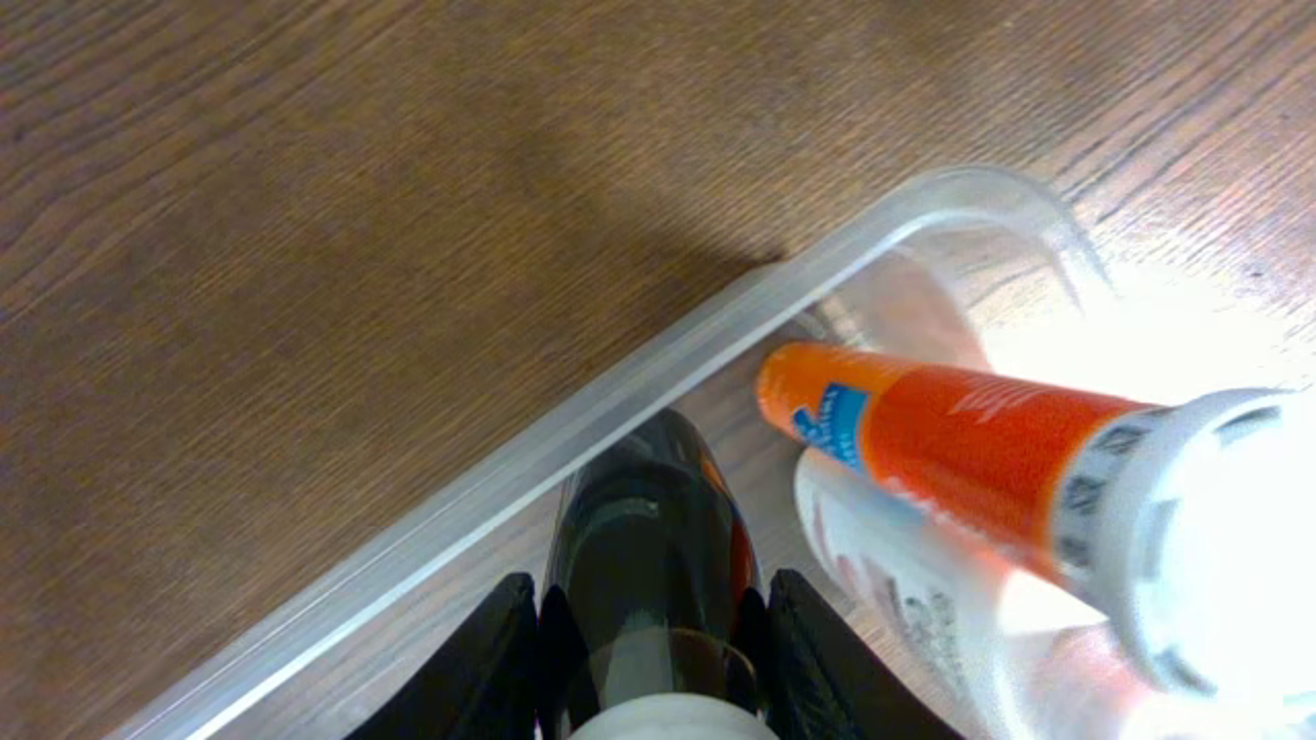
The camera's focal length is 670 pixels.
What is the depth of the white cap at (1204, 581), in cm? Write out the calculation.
Actual span ≈ 3.0 cm
Edges: (1204, 397), (1204, 695)
Span in pixels = 695 − 397 = 298 px
Depth = focal length × actual span ÷ span in pixels = 670 × 3.0 ÷ 298 = 6.7 cm
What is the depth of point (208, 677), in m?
0.200
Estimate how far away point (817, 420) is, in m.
0.152
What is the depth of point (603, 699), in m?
0.070
